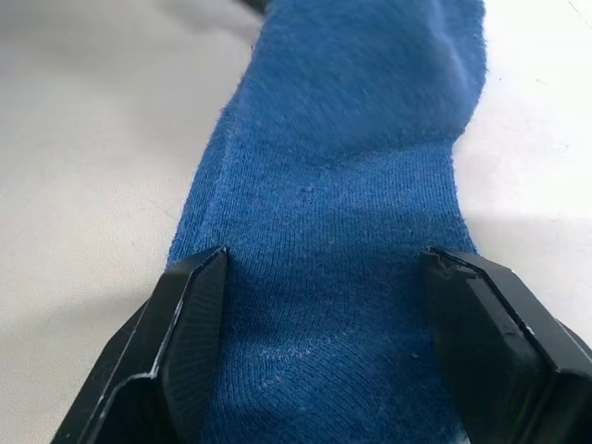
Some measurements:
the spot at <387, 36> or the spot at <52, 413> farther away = spot at <387, 36>
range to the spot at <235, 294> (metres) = 0.096
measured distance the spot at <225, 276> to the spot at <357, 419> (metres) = 0.046
